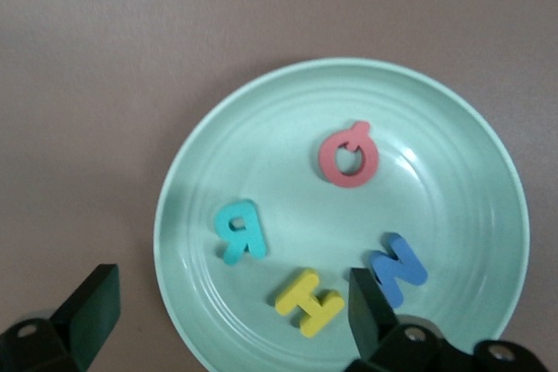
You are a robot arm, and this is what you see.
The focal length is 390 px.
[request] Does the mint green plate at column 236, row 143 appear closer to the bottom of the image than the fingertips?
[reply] no
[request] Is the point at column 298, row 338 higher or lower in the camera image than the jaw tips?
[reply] lower
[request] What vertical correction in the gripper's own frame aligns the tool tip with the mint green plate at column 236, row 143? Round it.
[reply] 0.05 m up
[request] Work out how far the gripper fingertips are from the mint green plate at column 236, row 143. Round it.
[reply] 0.08 m
